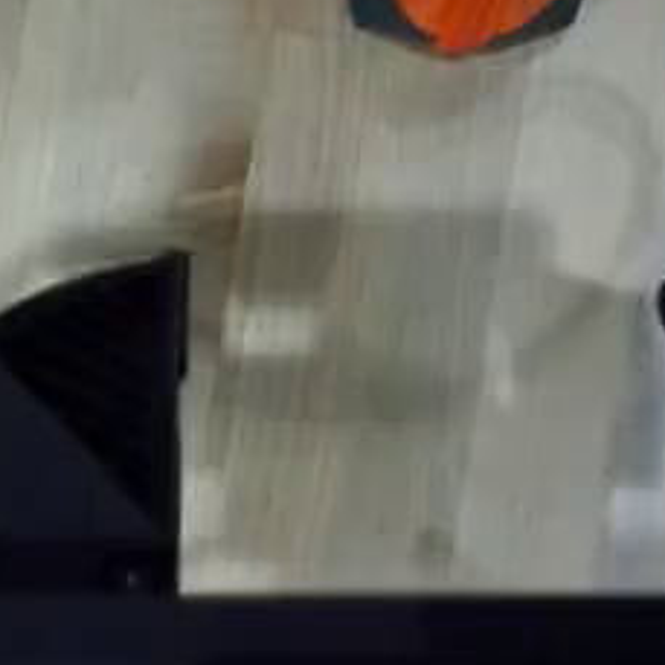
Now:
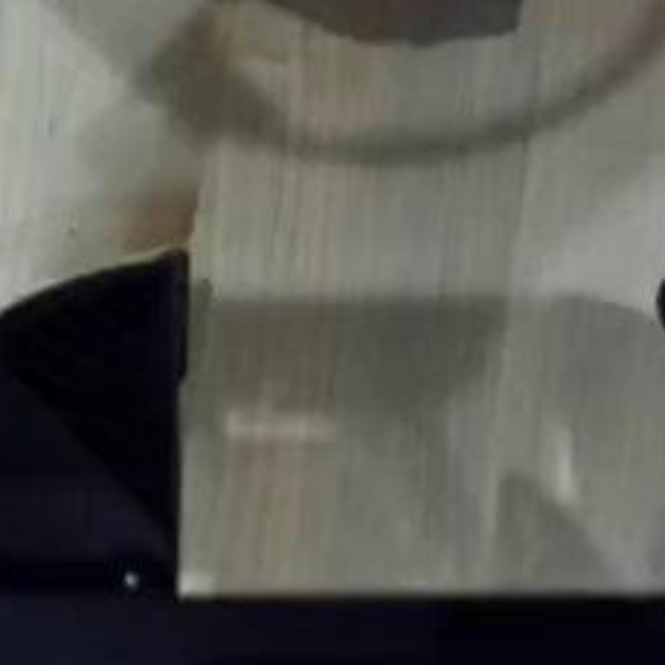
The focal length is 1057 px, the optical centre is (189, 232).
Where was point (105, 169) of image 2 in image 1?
[175, 125]
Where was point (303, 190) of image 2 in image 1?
[337, 143]
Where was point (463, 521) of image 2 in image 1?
[460, 407]
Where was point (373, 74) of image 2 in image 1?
[395, 47]
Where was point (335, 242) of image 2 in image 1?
[362, 186]
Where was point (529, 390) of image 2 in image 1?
[516, 305]
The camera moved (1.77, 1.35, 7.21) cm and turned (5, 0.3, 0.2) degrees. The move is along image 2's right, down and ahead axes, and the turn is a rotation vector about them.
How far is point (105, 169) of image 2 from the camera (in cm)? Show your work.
Same point in image 1: (175, 125)
Lens distortion: small
Corrected for the turn = (175, 125) rotated by (-5, -0.3, -0.2) degrees = (169, 218)
Parallax in x = 169 - 105 = 64 px
Pixels from centre = 169 - 189 = -20 px
Depth = (focal length * move right - pixels from centre * move ahead) / parallax = (1057 * 1.77 - (-20) * 7.21) / 64 = (1870.89 - (-144.2)) / 64 = 2015.09 / 64 = 31.5 cm
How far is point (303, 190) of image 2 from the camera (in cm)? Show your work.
Same point in image 1: (337, 143)
Lens distortion: small
Corrected for the turn = (337, 143) rotated by (-5, -0.3, -0.2) degrees = (331, 235)
Parallax in y = 235 - 190 = 45 px
Pixels from centre = 235 - 232 = 3 px
Depth = (focal length * move down - pixels from centre * move ahead) / parallax = (1057 * 1.35 - 3 * 7.21) / 45 = (1426.95 - 21.63) / 45 = 1405.32 / 45 = 31.2 cm
